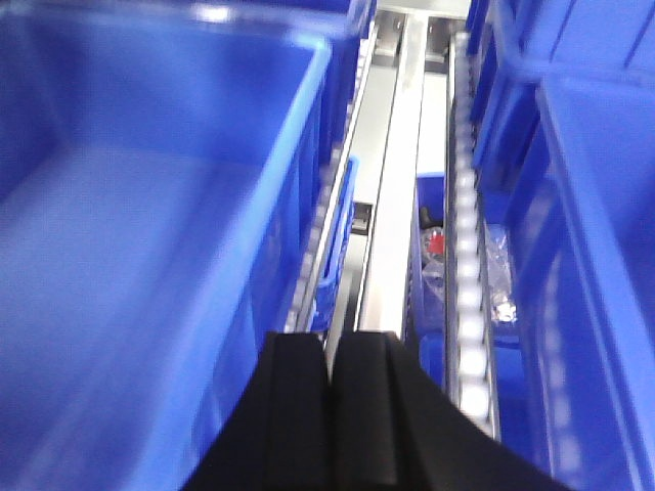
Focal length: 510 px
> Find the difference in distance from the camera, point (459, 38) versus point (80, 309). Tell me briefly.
Something like 42.5 cm.
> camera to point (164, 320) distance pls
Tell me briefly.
About 42.9 cm.
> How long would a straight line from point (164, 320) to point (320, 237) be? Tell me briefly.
Roughly 17.6 cm.
